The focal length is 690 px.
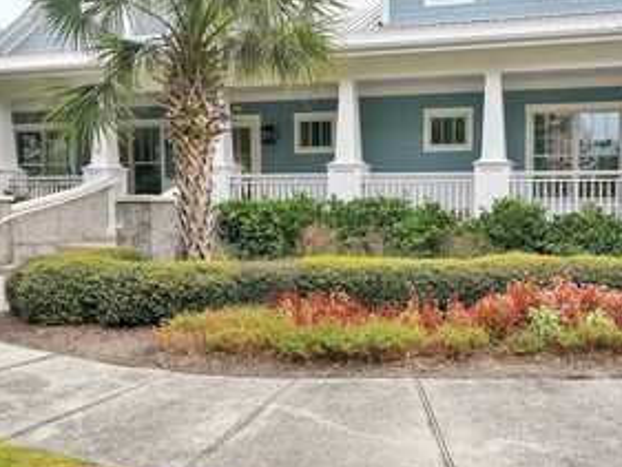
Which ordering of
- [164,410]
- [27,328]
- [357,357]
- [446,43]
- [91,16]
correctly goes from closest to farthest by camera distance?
[164,410], [357,357], [27,328], [91,16], [446,43]

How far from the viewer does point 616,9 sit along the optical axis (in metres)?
13.0

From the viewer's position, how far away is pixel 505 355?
5957mm

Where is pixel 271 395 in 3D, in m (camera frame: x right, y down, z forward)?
(-0.27, 1.20, 5.24)

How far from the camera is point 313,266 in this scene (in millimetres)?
7768

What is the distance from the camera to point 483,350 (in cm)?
603

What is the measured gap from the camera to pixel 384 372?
18.7ft

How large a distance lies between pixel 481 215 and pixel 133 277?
588 cm

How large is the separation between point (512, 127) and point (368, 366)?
9.74 metres

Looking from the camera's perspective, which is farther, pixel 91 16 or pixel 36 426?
pixel 91 16

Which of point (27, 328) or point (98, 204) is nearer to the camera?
point (27, 328)

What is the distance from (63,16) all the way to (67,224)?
5.20 metres

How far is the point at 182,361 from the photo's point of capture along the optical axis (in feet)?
20.6

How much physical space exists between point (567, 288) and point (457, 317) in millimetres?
1195

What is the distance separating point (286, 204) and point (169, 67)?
3510 mm

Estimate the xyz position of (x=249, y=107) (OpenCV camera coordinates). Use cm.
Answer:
(-135, -295, 1635)

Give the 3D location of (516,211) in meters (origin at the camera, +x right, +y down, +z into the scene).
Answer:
(3.36, -0.36, 10.78)

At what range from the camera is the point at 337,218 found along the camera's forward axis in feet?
40.1

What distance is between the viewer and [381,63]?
42.0 ft

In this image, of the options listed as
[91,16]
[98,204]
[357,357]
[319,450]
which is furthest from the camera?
[98,204]

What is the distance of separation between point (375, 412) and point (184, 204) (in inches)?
222

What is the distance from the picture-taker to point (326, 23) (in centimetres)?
1049

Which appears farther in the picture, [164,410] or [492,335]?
[492,335]
